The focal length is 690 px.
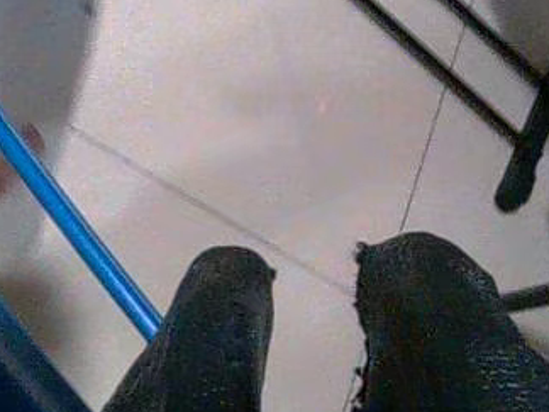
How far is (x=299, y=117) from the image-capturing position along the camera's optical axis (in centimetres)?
87.5

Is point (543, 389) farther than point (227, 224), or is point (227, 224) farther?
point (227, 224)

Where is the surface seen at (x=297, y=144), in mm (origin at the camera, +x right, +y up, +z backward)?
(28, 76, -862)

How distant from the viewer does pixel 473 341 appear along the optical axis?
0.069 m

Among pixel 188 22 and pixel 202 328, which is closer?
pixel 202 328

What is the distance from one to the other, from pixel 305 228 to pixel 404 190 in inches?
6.33

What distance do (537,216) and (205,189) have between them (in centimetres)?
50.5

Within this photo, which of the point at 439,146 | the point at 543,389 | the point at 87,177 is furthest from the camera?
the point at 439,146

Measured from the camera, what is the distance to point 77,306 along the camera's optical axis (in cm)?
71.0

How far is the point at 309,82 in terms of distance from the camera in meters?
0.898

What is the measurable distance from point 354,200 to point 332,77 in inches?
6.87

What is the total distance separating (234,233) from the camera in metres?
0.790

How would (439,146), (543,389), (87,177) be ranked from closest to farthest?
1. (543,389)
2. (87,177)
3. (439,146)

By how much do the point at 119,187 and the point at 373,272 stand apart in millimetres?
687

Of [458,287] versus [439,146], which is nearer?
[458,287]

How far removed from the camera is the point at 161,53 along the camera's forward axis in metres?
0.823

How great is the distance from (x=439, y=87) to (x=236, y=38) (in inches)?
12.52

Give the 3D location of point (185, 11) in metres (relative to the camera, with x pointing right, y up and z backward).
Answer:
(-0.112, 0.244, -0.853)

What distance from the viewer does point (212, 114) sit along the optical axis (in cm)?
82.5

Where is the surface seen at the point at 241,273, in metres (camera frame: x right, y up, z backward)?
(-0.004, -0.009, -0.089)

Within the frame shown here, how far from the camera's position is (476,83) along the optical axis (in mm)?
1027

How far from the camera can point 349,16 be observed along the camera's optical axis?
0.964m

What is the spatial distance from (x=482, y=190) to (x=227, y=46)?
407 mm
